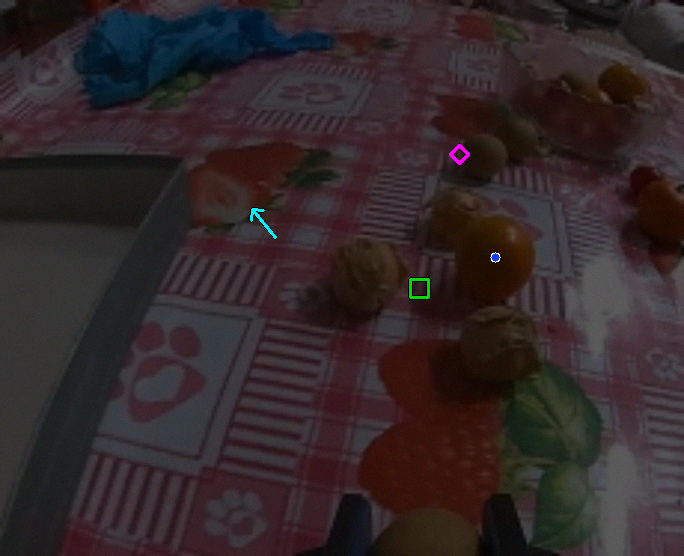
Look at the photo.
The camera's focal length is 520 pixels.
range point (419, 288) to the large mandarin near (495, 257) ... 3.7 cm
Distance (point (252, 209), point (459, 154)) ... 13.0 cm
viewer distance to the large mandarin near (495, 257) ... 19.7 cm
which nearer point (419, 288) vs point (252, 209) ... Point (419, 288)
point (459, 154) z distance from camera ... 30.6 cm
